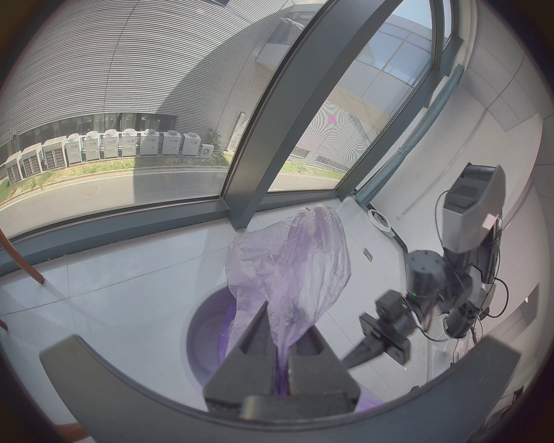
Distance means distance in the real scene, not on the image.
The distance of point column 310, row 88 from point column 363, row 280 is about 105.9 cm.
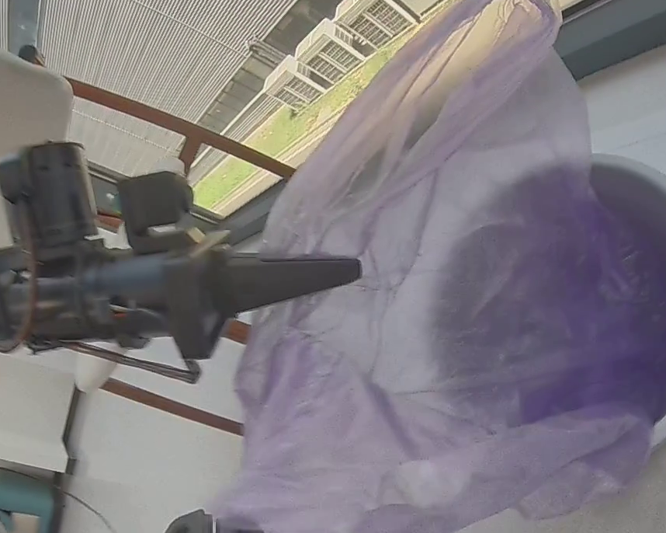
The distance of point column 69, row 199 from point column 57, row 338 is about 8.6 cm.
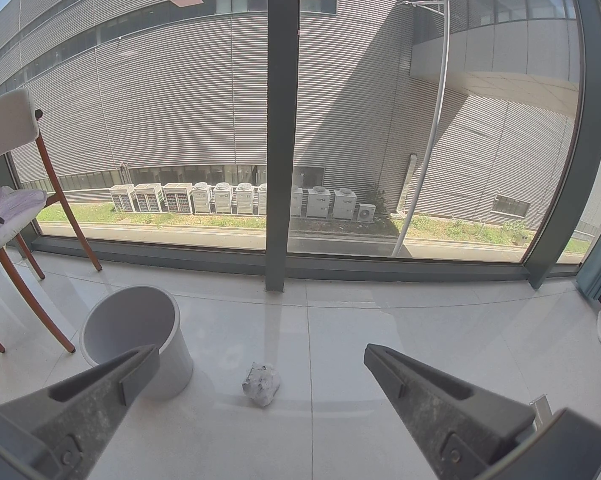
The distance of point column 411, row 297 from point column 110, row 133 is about 131.5 cm.
